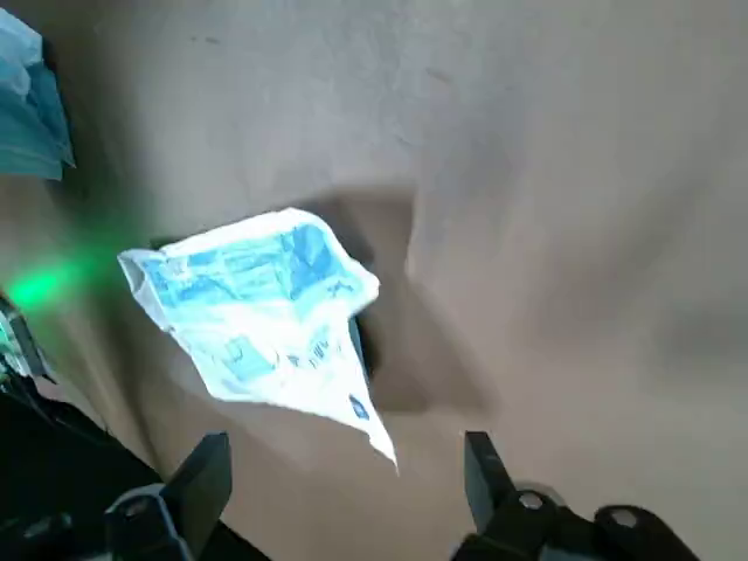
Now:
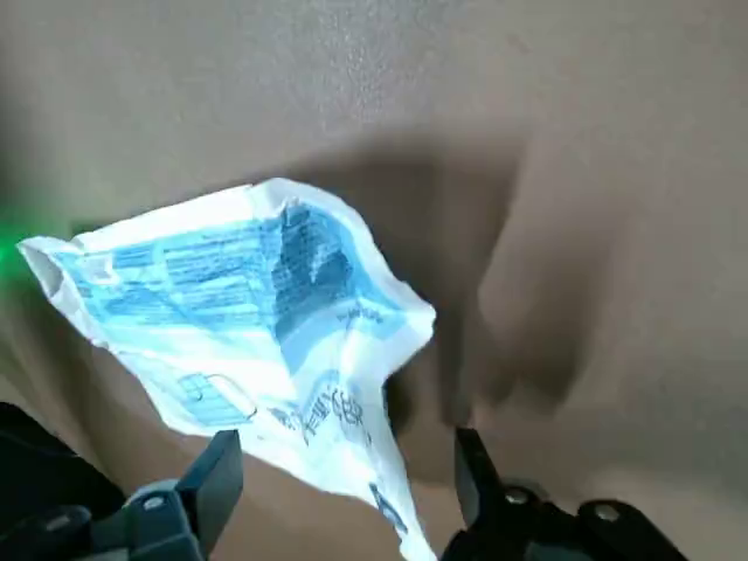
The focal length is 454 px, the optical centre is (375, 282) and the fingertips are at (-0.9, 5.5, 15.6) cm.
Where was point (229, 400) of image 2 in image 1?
[261, 353]
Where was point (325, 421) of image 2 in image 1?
[322, 361]
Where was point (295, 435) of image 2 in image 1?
[304, 372]
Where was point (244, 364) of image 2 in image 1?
[272, 324]
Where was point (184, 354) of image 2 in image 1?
[231, 323]
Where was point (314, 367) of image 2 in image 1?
[315, 323]
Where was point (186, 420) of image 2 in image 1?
[226, 384]
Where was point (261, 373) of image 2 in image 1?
[282, 329]
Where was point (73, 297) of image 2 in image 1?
[150, 293]
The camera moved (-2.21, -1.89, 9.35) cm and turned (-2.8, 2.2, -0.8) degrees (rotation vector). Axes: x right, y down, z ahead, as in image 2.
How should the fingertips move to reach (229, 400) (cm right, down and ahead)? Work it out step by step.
Same point in image 1: (261, 353)
Lens distortion: small
Without the rotation = (261, 353) rotated by (2.8, -2.2, 0.8) degrees = (242, 329)
Shift in y = 329 − 400 = -71 px
Pixels from centre = 329 − 282 = 47 px
Depth = (focal length × move down − pixels from centre × move ahead) / shift = (454 × (-1.89) − 47 × 9.35) / (-71) = (-858.06 − 439.45) / (-71) = -1297.51 / (-71) = 18.3 cm
Right of the camera = (x − centre x) × depth / focal length = (229 − 375) × 18.3 / 454 = -5.9 cm
Down from the camera = (y − centre y) × depth / focal length = (400 − 282) × 18.3 / 454 = 4.8 cm
Offset = (right, down, depth) − fingertips = (-5.9, 4.8, 18.3) − (-0.9, 5.5, 15.6) = (-5.0, -0.7, 2.7) cm
Between the fingers? no
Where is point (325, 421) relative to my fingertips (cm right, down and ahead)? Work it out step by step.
Same point in image 1: (322, 361)
Lens distortion: small
Without the rotation = (322, 361) rotated by (2.8, -2.2, 0.8) degrees = (304, 338)
Shift in y = 338 − 421 = -83 px
Pixels from centre = 338 − 282 = 56 px
Depth = (focal length × move down − pixels from centre × move ahead) / shift = (454 × (-1.89) − 56 × 9.35) / (-83) = (-858.06 − 523.6) / (-83) = -1381.66 / (-83) = 16.6 cm
Right of the camera = (x − centre x) × depth / focal length = (325 − 375) × 16.6 / 454 = -1.8 cm
Down from the camera = (y − centre y) × depth / focal length = (421 − 282) × 16.6 / 454 = 5.1 cm
Offset = (right, down, depth) − fingertips = (-1.8, 5.1, 16.6) − (-0.9, 5.5, 15.6) = (-0.9, -0.4, 1.0) cm
Between the fingers? maybe
